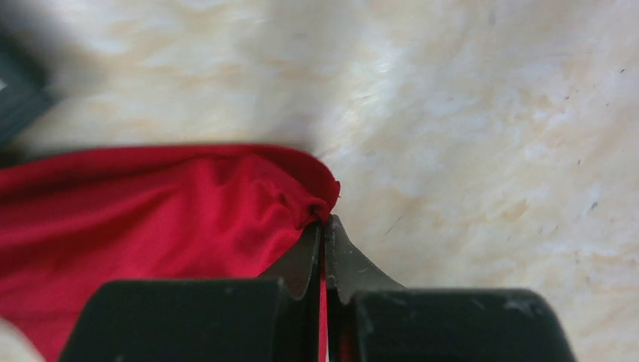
Question: Looking at this photo, what's the depth of the point at column 543, row 130? Report lengths in meters. Round it.
Answer: 0.18

Question: If you stretched a string from the point at column 543, row 130 straight to the cloth at pixel column 151, row 219, how long would it be? Report lengths in meters. Round it.
Answer: 0.22

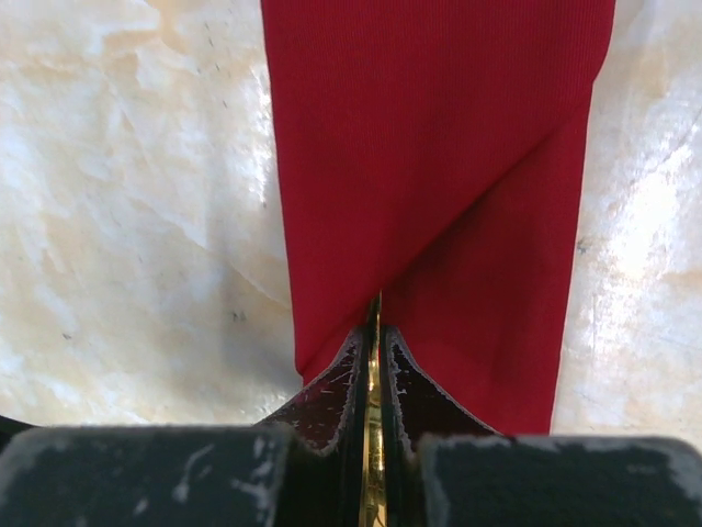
Question: Looking at this photo, what's the depth of the point at column 627, row 239? Report lengths in meters. Round it.
Answer: 0.12

Question: If you stretched a string from the point at column 698, row 479 straight to the case at pixel column 418, row 143, how long would it be? Report lengths in meters. Round it.
Answer: 0.11

